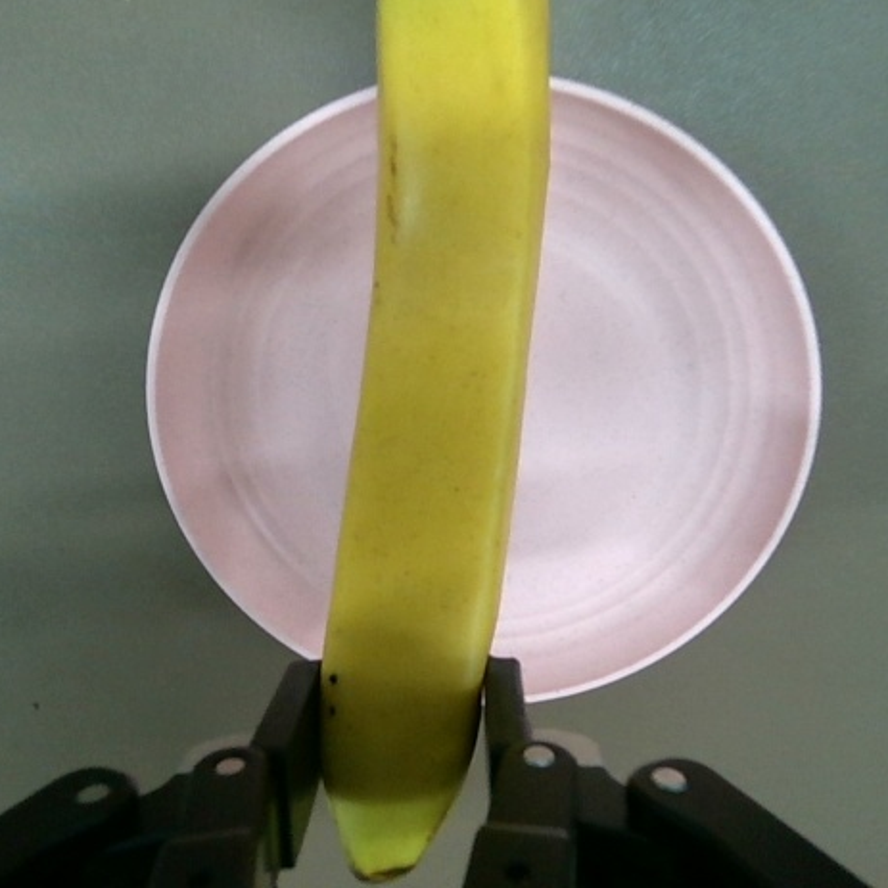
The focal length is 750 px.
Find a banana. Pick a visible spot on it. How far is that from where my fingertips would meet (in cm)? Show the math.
Where the fingertips would meet: pixel (402, 701), depth: about 16.4 cm
Banana: pixel (461, 29), depth: about 13.3 cm
Ahead = object depth - fingertip depth = 13.3 - 16.4 = -3.1 cm
Right of the fingertips: about 1.3 cm
Down from the fingertips: about -13.2 cm
Distance = sqrt(ahead^2 + right^2 + down^2) = sqrt((-3.1)^2 + 1.3^2 + (-13.2)^2) = 13.6 cm
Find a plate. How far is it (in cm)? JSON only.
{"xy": [674, 407], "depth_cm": 23.1}
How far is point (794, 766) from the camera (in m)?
0.288
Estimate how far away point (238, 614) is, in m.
0.276
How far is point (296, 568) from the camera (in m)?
0.251
